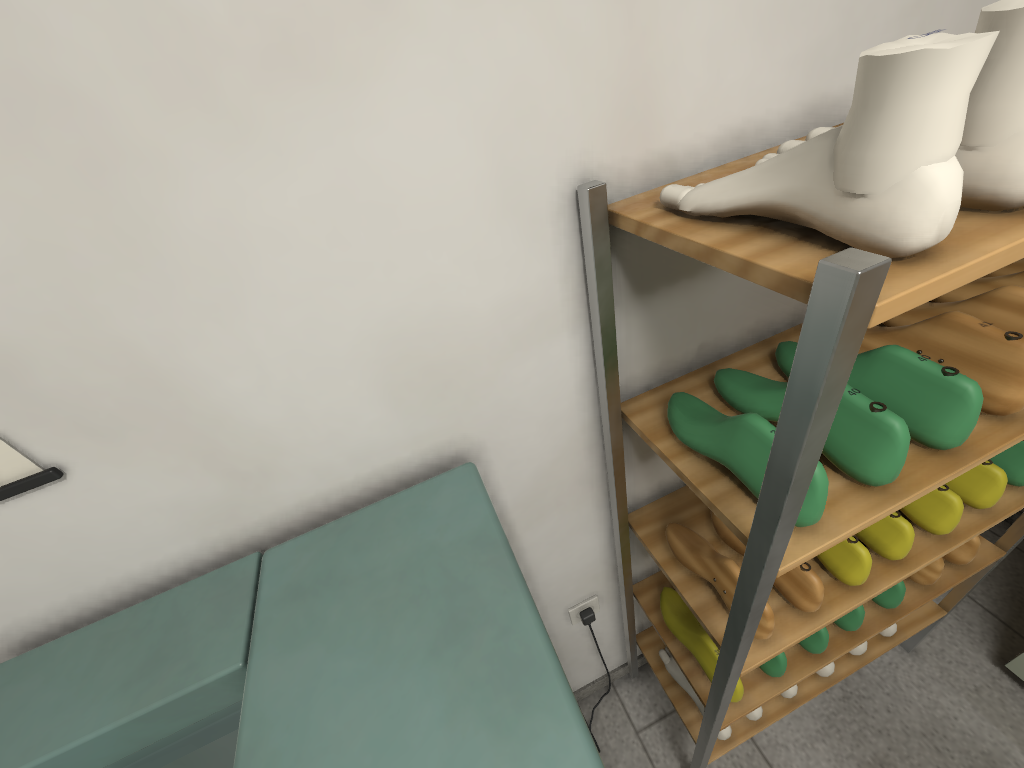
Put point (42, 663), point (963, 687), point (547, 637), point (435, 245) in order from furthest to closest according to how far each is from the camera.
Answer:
1. point (963, 687)
2. point (42, 663)
3. point (435, 245)
4. point (547, 637)

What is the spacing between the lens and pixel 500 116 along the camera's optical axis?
0.420m

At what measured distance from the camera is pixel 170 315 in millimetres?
408

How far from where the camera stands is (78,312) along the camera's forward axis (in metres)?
0.381

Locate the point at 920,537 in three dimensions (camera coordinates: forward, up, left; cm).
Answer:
(73.0, -27.0, -71.9)

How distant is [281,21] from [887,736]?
79.69 inches

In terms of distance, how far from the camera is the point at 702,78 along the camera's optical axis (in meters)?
0.472

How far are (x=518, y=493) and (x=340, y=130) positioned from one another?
1.917 ft

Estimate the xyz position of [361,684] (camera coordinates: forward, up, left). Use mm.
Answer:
(404, -293, 147)

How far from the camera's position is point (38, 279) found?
1.177ft

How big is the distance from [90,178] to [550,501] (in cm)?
72.6

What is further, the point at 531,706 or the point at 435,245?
the point at 435,245

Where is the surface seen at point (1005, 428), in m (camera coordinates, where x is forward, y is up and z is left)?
(0.513, -0.055, -0.610)

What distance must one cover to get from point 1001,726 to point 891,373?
1488mm

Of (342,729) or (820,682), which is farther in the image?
(820,682)

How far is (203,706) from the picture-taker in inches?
17.95

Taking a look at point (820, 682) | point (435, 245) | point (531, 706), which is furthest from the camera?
point (820, 682)

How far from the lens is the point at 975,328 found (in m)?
0.516

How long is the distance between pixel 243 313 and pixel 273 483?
0.240 metres

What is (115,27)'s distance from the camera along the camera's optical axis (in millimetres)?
302

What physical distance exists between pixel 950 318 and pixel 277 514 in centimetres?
93.4

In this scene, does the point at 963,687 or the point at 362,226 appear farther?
the point at 963,687

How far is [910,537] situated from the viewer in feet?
2.188
